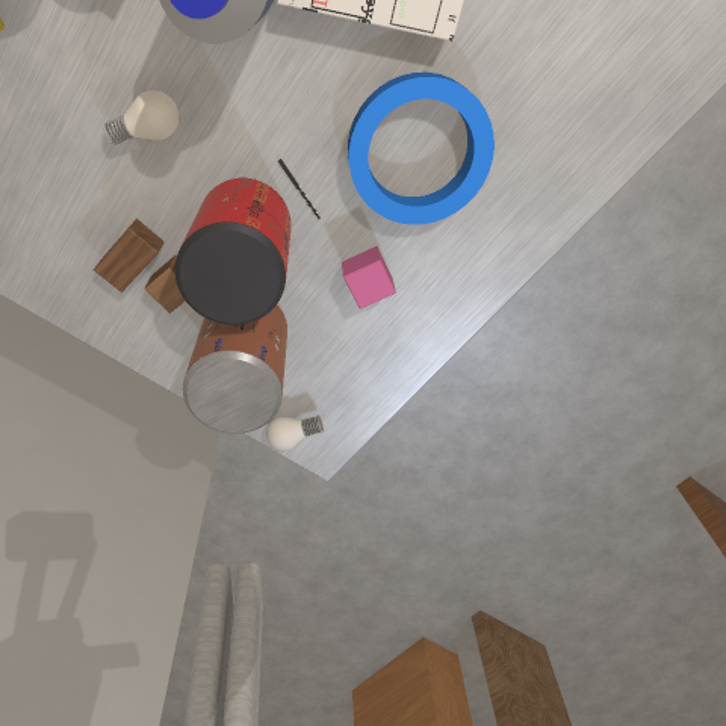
the block at x=368, y=277 left/right of gripper = right
the block at x=165, y=286 depth from viewpoint = 517 mm
the can at x=238, y=374 distance from fingertips = 365 mm
gripper lateral delta to the roll of tape at x=465, y=176 = 137 mm right
the bulb at x=144, y=118 from gripper fingertips = 414 mm
fingertip distance (the drill bit at x=297, y=186) = 434 mm
sideways offset of point x=380, y=18 from fingertips = 67 mm right
